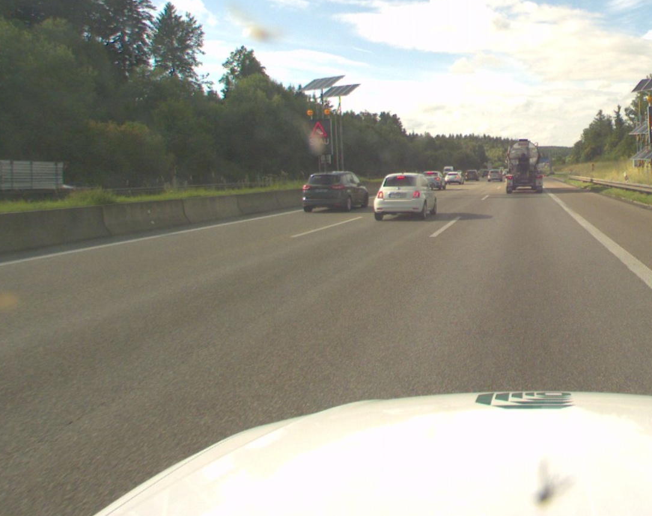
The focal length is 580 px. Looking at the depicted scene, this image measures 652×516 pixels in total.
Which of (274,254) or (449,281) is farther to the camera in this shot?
(274,254)

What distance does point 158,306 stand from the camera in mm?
7874

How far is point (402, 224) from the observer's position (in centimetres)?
1737

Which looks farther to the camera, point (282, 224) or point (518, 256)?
point (282, 224)

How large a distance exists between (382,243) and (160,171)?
5176 cm

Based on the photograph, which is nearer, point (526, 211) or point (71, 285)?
point (71, 285)

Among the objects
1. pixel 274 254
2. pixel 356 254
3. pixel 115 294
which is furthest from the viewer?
pixel 274 254

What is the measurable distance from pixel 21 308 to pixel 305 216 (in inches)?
553

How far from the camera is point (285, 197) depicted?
27.8 m

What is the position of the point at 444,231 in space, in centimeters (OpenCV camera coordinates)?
(294, -57, 1454)

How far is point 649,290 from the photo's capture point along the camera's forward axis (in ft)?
21.2

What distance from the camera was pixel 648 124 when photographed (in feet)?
105

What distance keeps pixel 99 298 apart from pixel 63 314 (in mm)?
814

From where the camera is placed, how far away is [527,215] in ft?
60.8

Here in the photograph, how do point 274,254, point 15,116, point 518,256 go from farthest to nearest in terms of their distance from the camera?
point 15,116, point 274,254, point 518,256

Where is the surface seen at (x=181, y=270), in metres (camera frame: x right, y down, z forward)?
(-2.11, 0.14, 10.71)

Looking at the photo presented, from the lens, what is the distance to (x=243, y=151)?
7919 cm

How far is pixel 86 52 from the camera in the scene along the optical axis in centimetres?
7982

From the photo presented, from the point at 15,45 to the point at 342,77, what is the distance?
22.6 metres

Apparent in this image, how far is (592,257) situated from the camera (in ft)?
30.3

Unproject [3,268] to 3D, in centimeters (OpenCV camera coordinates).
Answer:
(-509, 4, 1222)

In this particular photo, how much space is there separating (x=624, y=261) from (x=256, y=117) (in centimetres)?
7042

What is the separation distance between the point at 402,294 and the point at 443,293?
50 centimetres
